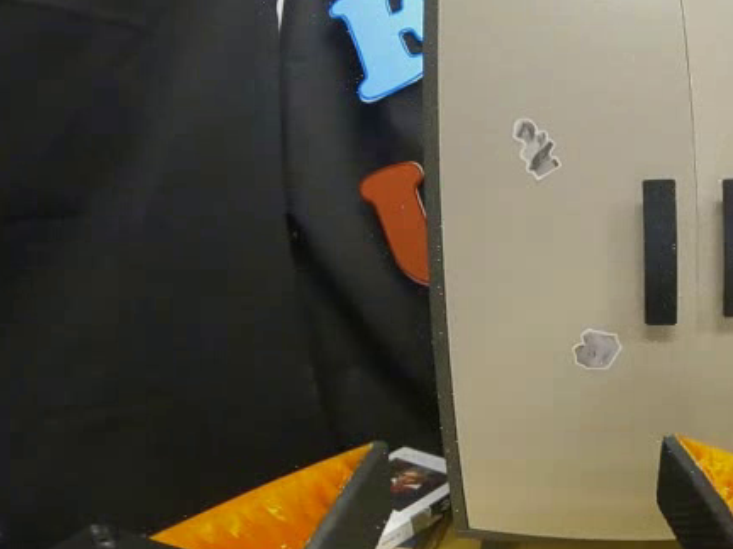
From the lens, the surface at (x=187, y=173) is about 944 mm away.
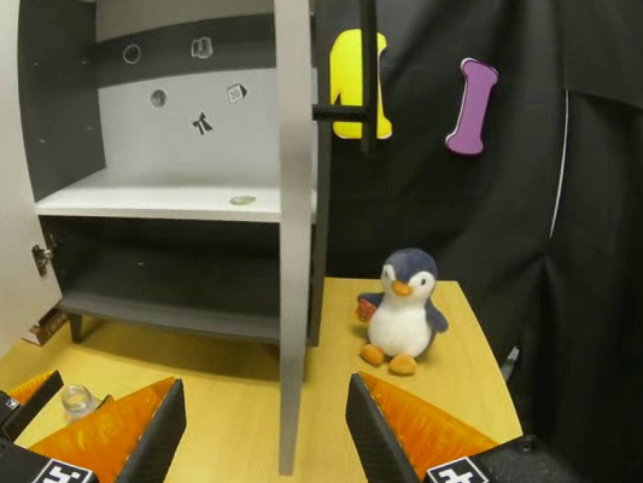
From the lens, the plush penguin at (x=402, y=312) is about 663 mm away.
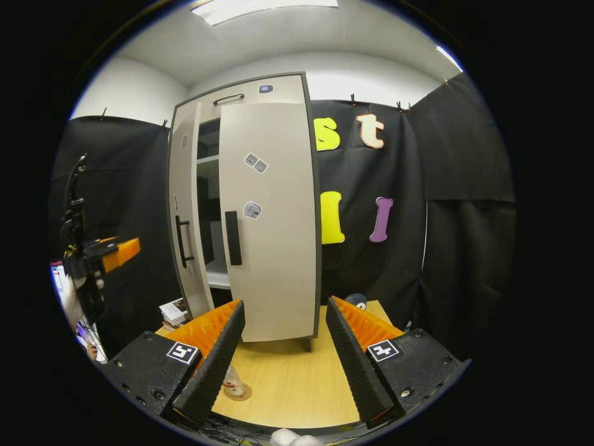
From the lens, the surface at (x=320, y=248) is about 524 mm away.
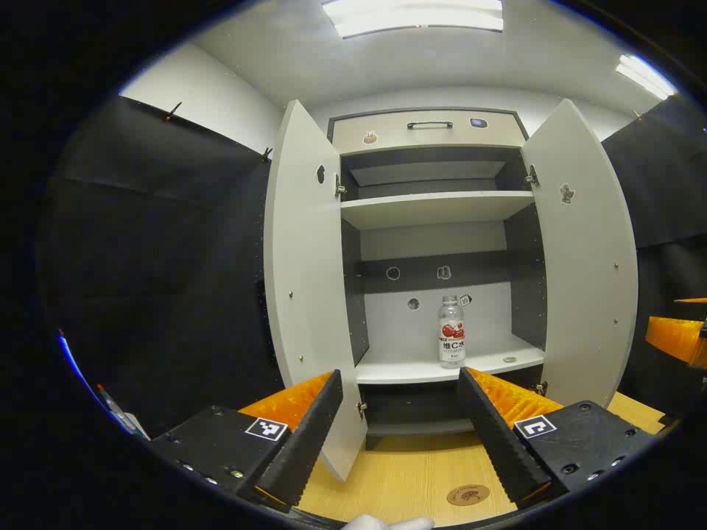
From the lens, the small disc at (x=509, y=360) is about 419 mm away.
